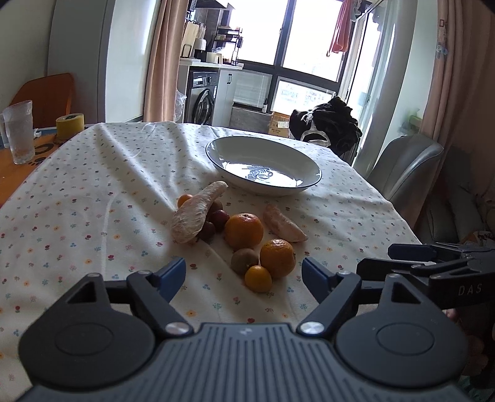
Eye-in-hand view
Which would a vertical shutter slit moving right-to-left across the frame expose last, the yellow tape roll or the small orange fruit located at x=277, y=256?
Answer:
The yellow tape roll.
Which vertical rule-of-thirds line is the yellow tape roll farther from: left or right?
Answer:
Right.
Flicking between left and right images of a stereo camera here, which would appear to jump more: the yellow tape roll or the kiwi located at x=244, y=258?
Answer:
The kiwi.
